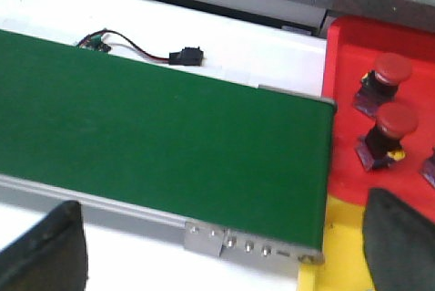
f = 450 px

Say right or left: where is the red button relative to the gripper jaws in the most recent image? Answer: right
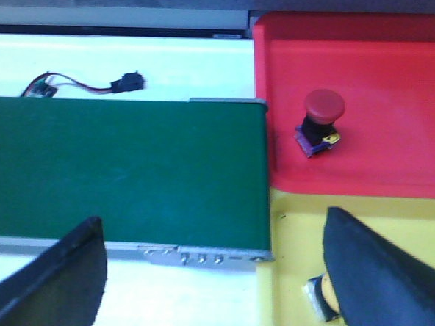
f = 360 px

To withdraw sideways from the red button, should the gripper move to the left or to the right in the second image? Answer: left
